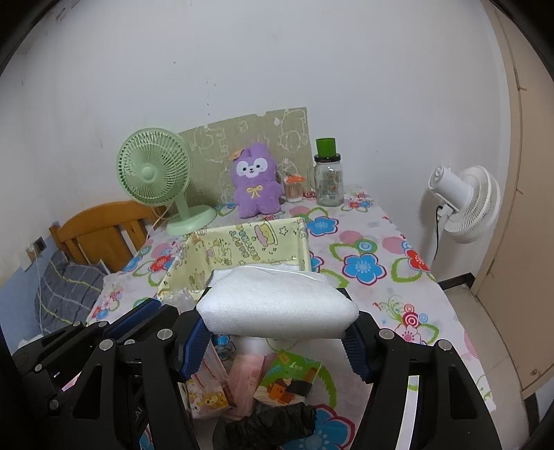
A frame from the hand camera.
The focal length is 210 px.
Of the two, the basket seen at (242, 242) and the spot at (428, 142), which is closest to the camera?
basket seen at (242, 242)
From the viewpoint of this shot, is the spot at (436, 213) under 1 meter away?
Yes
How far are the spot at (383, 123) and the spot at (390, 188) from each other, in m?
0.243
